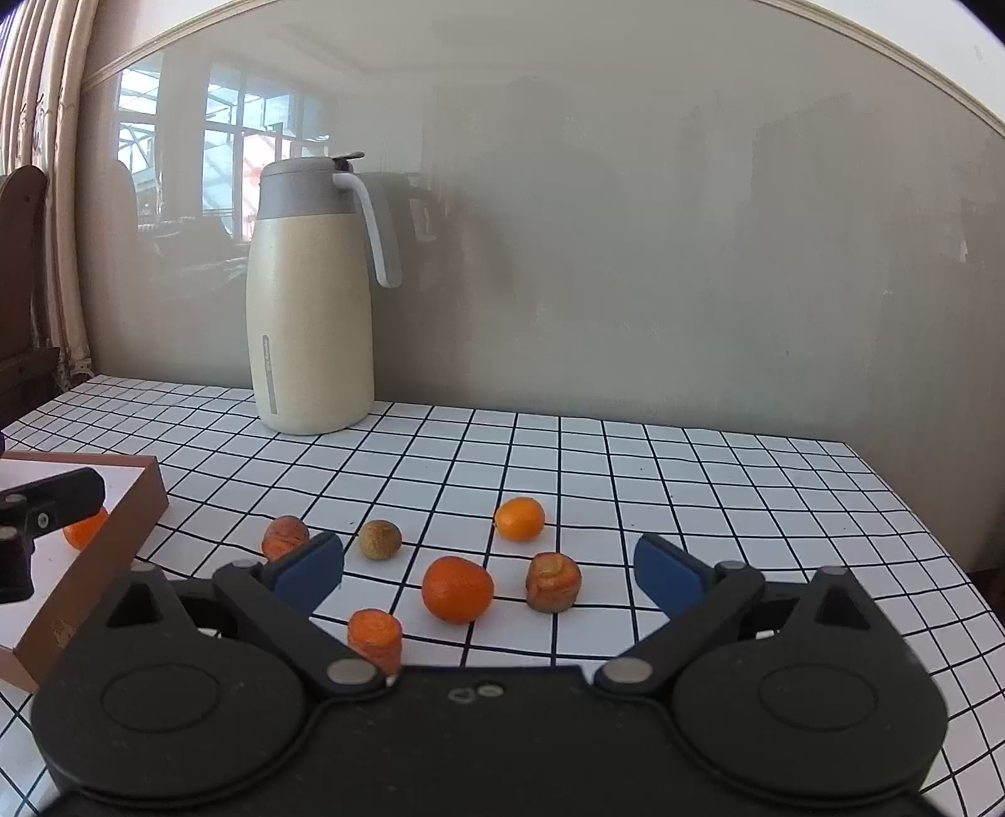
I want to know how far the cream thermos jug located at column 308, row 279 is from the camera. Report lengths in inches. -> Its depth is about 15.3 inches.
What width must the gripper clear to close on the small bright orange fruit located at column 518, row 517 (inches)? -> 1.3 inches, roughly.
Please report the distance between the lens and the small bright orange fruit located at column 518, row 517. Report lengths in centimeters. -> The camera is 30.9 centimeters from the small bright orange fruit located at column 518, row 517.
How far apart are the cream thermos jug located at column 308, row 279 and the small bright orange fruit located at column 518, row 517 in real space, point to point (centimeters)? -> Around 27.9 centimeters, point to point.
